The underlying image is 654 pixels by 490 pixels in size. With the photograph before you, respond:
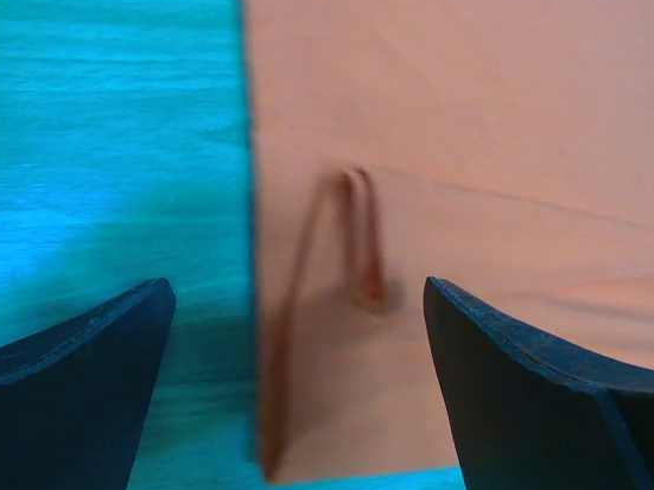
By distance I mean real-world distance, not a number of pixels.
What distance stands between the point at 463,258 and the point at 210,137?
0.112 m

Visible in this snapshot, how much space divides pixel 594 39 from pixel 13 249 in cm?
26.2

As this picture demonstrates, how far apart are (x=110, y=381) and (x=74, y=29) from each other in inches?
4.45

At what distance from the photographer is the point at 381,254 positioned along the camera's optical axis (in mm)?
181

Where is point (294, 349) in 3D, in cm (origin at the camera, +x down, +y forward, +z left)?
(3.8, 16.8, 1.2)

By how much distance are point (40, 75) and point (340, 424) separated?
0.156m

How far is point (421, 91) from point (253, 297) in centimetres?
10.7

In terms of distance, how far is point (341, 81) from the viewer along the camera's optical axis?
177 millimetres

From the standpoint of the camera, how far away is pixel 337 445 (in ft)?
0.568

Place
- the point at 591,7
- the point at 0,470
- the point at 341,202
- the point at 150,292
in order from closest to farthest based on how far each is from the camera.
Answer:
the point at 0,470
the point at 150,292
the point at 341,202
the point at 591,7

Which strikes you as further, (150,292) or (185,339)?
(185,339)

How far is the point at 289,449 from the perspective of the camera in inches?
6.55

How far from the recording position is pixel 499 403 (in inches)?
3.65

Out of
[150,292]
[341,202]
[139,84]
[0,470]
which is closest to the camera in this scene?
[0,470]

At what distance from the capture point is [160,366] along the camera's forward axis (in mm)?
152

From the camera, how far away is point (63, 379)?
8.6 centimetres

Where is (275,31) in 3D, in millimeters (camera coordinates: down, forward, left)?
(-78, 168, 19)

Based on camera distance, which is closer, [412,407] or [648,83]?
[412,407]

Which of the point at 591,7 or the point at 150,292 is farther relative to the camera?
the point at 591,7

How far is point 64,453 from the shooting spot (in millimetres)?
86

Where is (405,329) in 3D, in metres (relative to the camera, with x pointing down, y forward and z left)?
(0.033, 0.184, -0.031)

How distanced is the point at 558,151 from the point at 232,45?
0.501ft

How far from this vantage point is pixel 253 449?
0.162 meters
